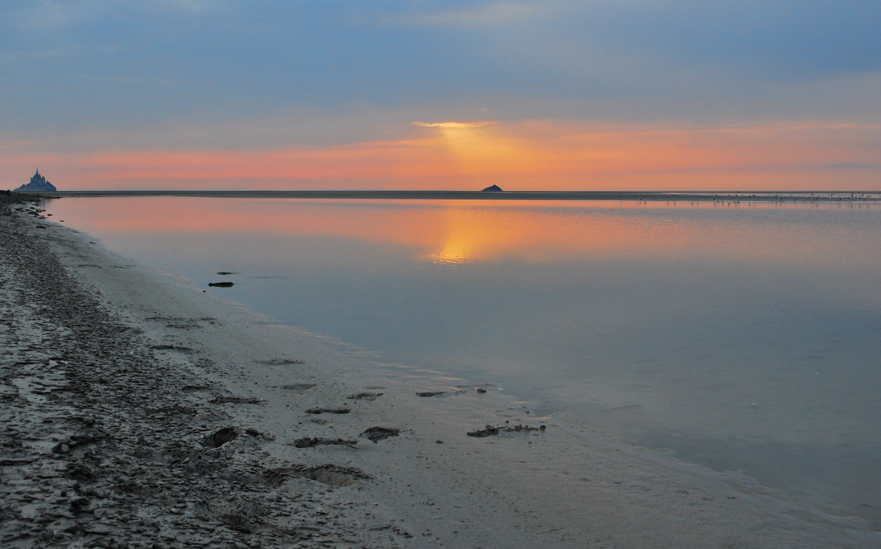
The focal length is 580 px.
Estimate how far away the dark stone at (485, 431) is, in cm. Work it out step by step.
Opposite edges: (466, 434), (497, 429)
True span: about 31.7 cm
Span in pixels = sqrt((497 - 466)^2 + (434 - 429)^2) = 31 px
Depth = focal length * true span / span in pixels = 580 * 31.7 / 31 = 593.1 cm
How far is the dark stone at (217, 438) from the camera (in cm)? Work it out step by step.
Opposite edges: (202, 445), (236, 427)
True span: about 34.1 cm
Span in pixels = sqrt((236 - 202)^2 + (445 - 427)^2) = 38 px
Depth = focal length * true span / span in pixels = 580 * 34.1 / 38 = 520.5 cm
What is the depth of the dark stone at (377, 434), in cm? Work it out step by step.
Opposite edges: (362, 432), (397, 435)
True span: about 34.4 cm
Span in pixels = sqrt((397 - 362)^2 + (435 - 432)^2) = 35 px
Depth = focal length * true span / span in pixels = 580 * 34.4 / 35 = 570.1 cm
